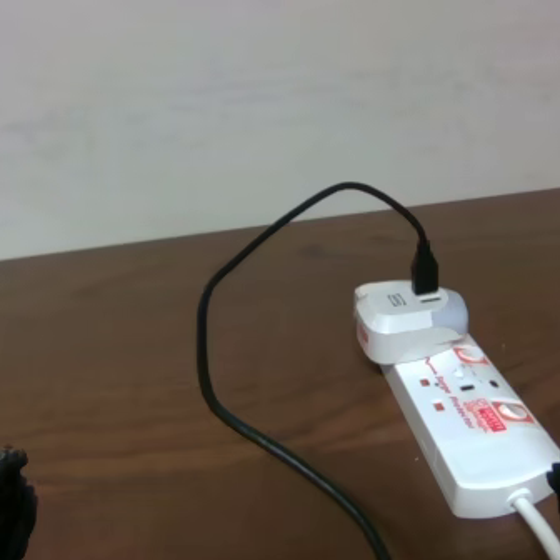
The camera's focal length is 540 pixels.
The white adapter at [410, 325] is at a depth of 33.4 cm.
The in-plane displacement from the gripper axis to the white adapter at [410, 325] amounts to 8.0 cm right and 8.3 cm down.
